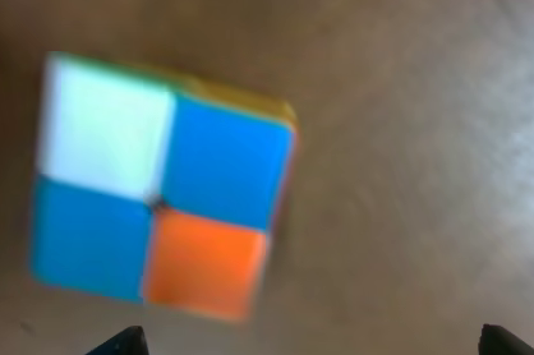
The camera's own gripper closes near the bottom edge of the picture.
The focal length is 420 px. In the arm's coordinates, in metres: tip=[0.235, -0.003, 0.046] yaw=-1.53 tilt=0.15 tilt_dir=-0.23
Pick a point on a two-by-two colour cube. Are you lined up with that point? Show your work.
Two-by-two colour cube: at (169, 146)
Where the gripper would land: (297, 250)
Gap right in the image ≈ -0.027 m
Gap up in the image ≈ 0.046 m
Image right, in the arm's axes = (cos(yaw), sin(yaw)) = (cos(-1.53), sin(-1.53)) = (0.041, -0.999)
Image up, in the arm's axes = (-sin(yaw), cos(yaw)) = (0.999, 0.041)
Move = gap right × image right + gap up × image up = -0.027 × (0.041, -0.999) + 0.046 × (0.999, 0.041) = (0.045, 0.029) m
New position = tip + move = (0.235, -0.003) + (0.045, 0.029) = (0.280, 0.026) m
Length of the move = √(0.045² + 0.029²) = 0.054 m
Lined up (within 0.02 m)? 0.054 ≥ 0.02, so no
